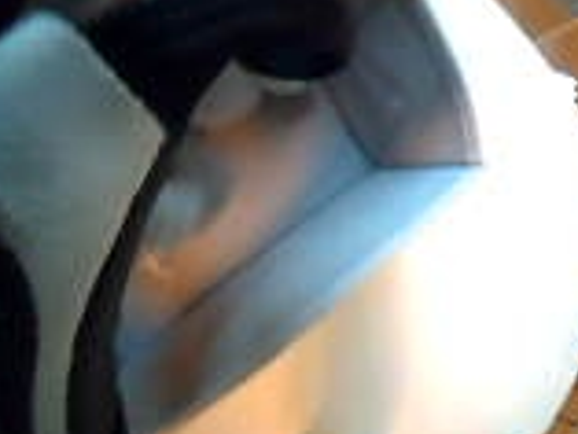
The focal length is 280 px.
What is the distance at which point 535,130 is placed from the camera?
289 mm

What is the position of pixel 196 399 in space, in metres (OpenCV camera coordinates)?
(-0.054, 0.089, 0.130)

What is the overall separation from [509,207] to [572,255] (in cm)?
20.2

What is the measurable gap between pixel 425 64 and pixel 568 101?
448 mm

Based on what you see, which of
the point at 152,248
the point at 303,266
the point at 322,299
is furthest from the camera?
the point at 152,248

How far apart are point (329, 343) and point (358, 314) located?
4.7 cm

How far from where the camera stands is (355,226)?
0.179m

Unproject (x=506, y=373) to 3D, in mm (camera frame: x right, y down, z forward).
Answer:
(323, 269, 317)

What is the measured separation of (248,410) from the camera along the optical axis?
11.65 inches

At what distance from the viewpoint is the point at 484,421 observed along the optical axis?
32.2 centimetres

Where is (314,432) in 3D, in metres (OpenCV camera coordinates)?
(0.009, 0.268, 0.302)

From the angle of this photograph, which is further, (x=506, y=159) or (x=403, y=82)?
(x=506, y=159)

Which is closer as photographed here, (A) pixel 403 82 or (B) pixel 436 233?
(A) pixel 403 82

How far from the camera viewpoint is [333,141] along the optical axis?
0.278 meters

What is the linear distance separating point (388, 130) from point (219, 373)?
200mm

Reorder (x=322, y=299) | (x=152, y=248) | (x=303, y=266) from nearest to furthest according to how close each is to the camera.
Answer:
1. (x=322, y=299)
2. (x=303, y=266)
3. (x=152, y=248)

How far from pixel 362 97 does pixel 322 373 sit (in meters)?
0.291

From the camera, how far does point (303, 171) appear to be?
280 mm

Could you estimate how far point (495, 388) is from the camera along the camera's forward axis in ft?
1.043

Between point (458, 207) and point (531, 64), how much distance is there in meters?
0.289

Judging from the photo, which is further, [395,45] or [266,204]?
[266,204]

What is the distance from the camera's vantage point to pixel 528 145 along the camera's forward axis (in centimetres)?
29.0

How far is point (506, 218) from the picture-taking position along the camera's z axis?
29.6 cm
